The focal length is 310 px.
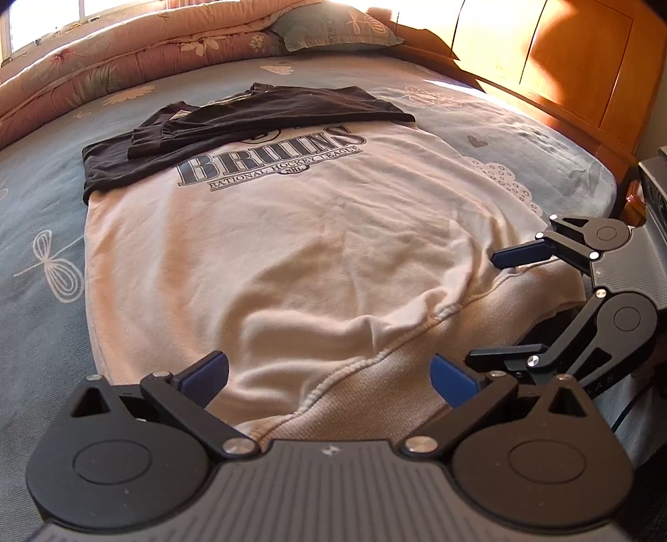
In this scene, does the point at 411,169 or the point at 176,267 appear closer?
the point at 176,267

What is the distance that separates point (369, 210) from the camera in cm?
26.5

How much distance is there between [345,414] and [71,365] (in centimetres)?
18.2

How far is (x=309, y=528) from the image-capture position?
0.039m

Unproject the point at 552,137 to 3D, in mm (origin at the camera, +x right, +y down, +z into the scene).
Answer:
(503, -327, 514)

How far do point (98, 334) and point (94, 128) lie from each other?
51.6 cm

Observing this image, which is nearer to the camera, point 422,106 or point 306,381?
point 306,381

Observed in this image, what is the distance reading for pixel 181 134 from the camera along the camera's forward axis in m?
0.328

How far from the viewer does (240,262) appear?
8.48 inches

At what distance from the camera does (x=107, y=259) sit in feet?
0.669

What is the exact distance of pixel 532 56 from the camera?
0.535 m

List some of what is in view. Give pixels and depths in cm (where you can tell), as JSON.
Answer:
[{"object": "printed logo", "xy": [271, 160], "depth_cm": 31.5}, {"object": "blue patterned bedsheet", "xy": [37, 233]}, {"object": "wooden headboard", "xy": [562, 70]}, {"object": "dark sleeves", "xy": [234, 121], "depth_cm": 34.5}, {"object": "pillow", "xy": [333, 25], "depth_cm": 73.0}, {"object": "rolled quilt", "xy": [124, 70], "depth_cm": 58.3}]

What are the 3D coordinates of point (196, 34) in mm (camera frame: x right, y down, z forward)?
(-409, -760, 661)

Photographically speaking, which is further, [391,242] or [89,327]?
[391,242]

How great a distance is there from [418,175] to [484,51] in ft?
2.465

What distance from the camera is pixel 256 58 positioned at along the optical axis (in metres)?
0.751

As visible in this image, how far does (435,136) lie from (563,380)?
386 mm

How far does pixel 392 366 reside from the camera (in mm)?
166
